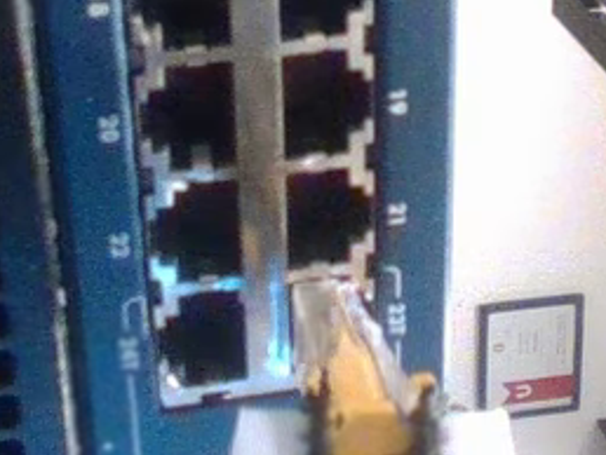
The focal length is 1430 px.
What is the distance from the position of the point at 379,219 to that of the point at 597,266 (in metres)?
3.617

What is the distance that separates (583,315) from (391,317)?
12.096 feet

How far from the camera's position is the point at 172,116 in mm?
154

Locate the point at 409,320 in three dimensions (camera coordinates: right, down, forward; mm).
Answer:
(13, 11, 170)

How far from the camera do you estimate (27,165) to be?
14.2cm

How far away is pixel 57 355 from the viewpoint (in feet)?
0.505

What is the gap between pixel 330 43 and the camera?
0.499 feet

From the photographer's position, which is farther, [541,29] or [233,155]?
[541,29]

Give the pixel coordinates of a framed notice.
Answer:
(529, 352)

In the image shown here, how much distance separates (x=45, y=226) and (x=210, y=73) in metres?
0.023

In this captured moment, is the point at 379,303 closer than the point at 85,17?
No

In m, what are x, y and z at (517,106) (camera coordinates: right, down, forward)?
(0.501, -0.281, 3.305)

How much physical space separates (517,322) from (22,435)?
3802mm

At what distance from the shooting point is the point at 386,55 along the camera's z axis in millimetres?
153

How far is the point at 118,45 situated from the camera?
14.7cm

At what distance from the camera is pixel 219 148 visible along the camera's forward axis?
156mm

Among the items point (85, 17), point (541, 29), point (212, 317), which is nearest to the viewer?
point (85, 17)

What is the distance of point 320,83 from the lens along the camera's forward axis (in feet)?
0.509
